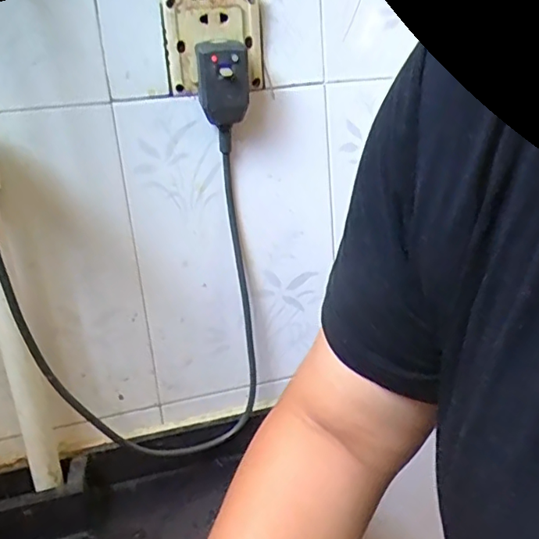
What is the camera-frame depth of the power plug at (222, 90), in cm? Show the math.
Opposite edges: (221, 42), (228, 154)
Real size parallel to the image plane: about 9.7 cm
Apparent size = sqrt((228 - 221)^2 + (154 - 42)^2) = 112 px
Focal length: about 550 px
Depth = focal length * real size / apparent size = 550 * 9.7 / 112 = 47.6 cm
